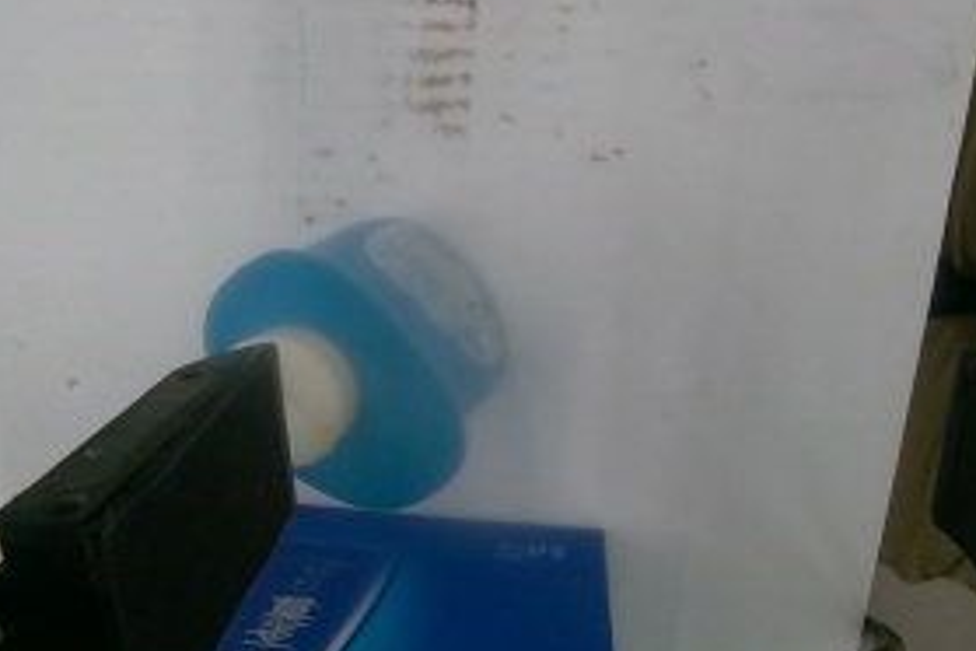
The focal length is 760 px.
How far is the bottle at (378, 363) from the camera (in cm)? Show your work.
Physical span ≈ 7.7 cm
Opposite edges: (302, 254), (455, 472)
Apparent span = √((455 - 302)² + (472 - 254)²) = 266 px
Depth = focal length × physical span / apparent span = 760 × 7.7 / 266 = 22.0 cm
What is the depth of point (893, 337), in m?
0.357
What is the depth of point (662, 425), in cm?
37.0
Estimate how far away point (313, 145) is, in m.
0.354
